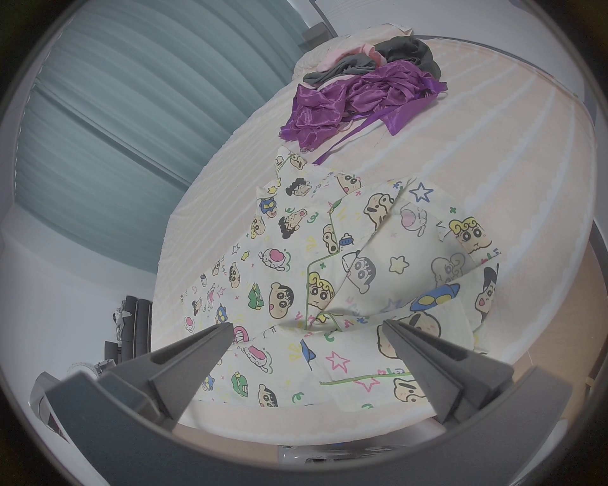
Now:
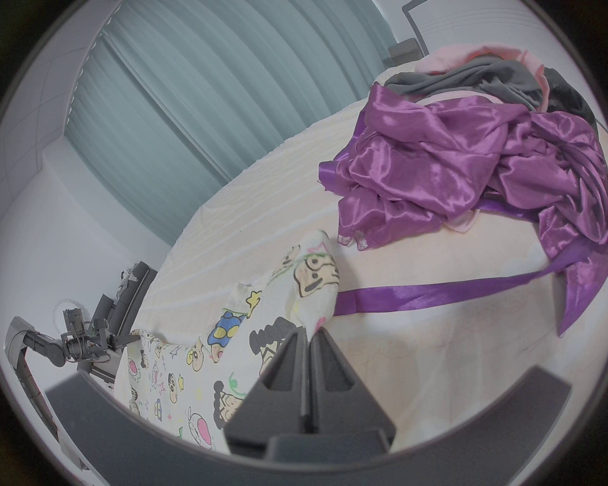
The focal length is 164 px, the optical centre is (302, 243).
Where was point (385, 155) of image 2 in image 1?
[309, 113]
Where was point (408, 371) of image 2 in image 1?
[340, 166]
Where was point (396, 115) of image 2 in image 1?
[309, 97]
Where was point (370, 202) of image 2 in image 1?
[308, 131]
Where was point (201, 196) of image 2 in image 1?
[166, 209]
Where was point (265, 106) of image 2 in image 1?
[205, 108]
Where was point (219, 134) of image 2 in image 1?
[170, 144]
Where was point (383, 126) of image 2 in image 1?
[305, 103]
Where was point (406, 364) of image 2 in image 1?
[338, 165]
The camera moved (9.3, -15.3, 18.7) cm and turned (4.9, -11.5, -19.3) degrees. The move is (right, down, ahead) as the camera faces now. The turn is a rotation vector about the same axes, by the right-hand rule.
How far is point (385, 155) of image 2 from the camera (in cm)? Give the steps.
Match in image 1: (309, 113)
Lens distortion: too large to triangulate
Estimated depth ≈ 12.3 cm
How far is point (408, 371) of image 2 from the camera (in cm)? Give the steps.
Match in image 1: (340, 166)
Lens distortion: too large to triangulate
Estimated depth ≈ 7.3 cm
